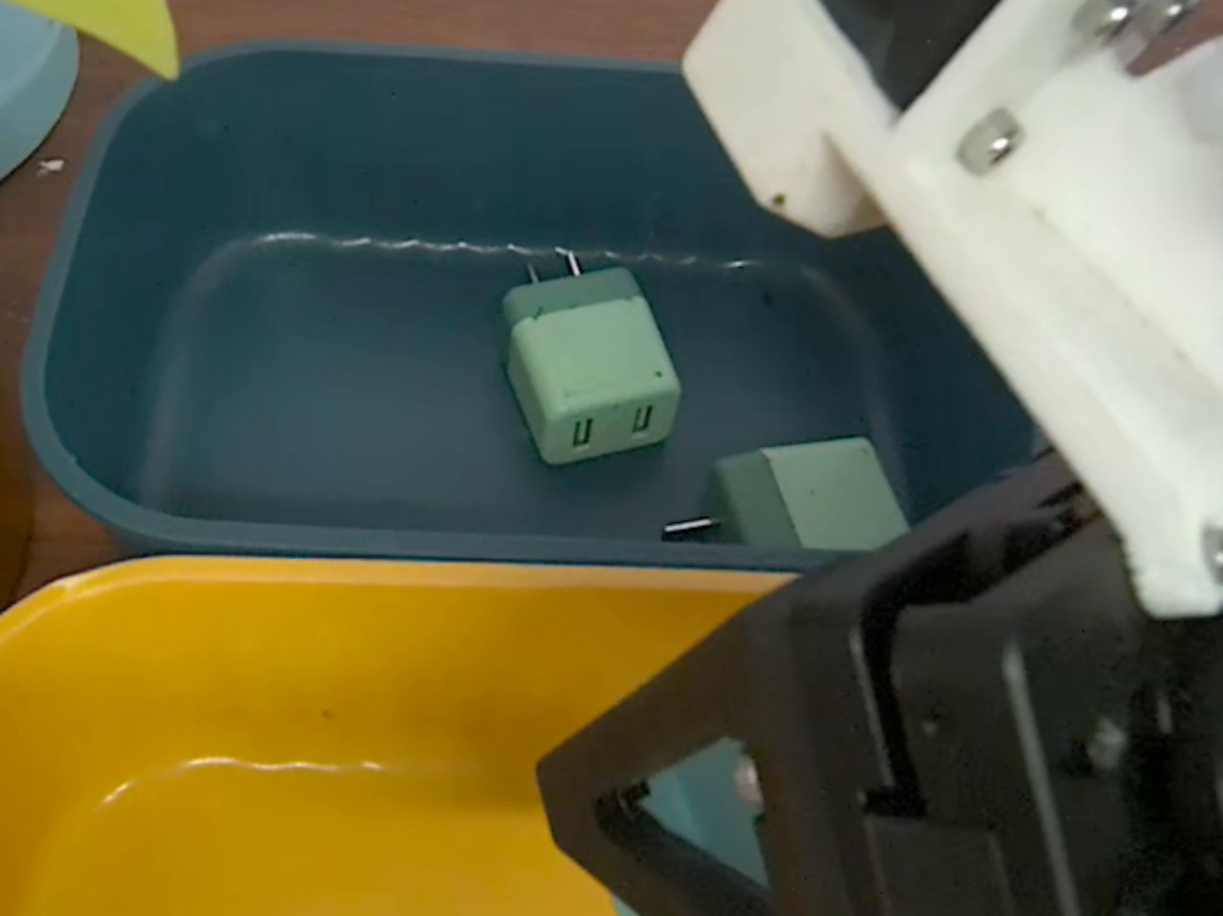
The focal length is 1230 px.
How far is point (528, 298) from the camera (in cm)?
36.0
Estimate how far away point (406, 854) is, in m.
0.288
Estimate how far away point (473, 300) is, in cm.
39.1
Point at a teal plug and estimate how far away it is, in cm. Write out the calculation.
Location: (581, 340)
Opposite edges: (570, 275), (610, 454)
Apparent size = √((610 − 570)² + (454 − 275)²) = 183 px
True size ≈ 5.0 cm
Distance = focal length × true size ÷ apparent size = 1230 × 5.0 ÷ 183 = 33.6 cm
